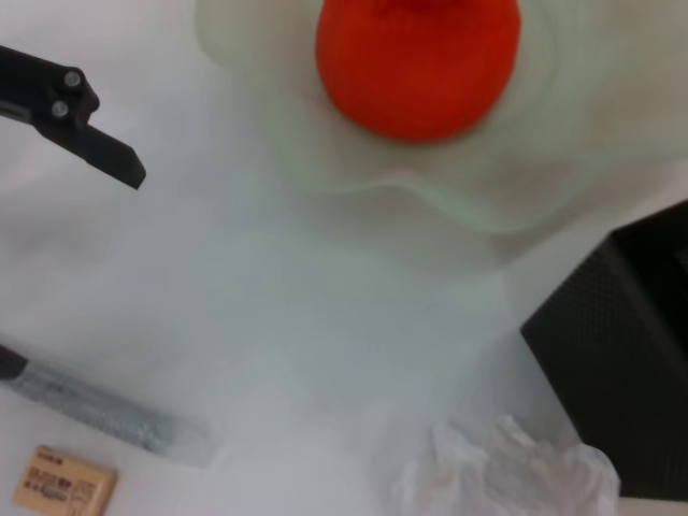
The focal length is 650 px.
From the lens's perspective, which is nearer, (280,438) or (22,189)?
(280,438)

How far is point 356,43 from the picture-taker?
0.259 metres

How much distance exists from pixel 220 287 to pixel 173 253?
2.7 centimetres

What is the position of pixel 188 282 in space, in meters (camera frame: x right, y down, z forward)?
(-0.070, 0.010, 0.280)

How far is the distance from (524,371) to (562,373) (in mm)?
24

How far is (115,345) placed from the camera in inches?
10.73

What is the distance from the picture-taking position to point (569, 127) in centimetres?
29.0

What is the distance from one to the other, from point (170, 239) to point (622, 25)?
0.748 feet

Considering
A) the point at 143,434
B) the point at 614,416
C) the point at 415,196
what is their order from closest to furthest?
1. the point at 614,416
2. the point at 143,434
3. the point at 415,196

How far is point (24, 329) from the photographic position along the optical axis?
27.7 centimetres

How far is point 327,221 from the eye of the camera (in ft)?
0.939

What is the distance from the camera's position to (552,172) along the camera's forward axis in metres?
0.284

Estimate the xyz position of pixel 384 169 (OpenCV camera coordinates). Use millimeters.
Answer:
(15, -41, 292)

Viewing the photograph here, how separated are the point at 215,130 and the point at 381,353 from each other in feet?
0.425

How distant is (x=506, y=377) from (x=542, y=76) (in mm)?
139

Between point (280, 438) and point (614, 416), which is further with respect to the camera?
point (280, 438)

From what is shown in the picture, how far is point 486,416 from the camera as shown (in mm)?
256

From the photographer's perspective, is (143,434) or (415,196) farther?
(415,196)

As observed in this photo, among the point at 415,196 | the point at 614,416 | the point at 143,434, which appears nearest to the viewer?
the point at 614,416

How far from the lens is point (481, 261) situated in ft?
0.908

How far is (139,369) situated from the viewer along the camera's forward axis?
0.882 ft

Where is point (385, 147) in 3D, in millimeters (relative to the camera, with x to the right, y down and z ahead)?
(15, -51, 295)

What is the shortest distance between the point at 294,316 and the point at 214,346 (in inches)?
1.38
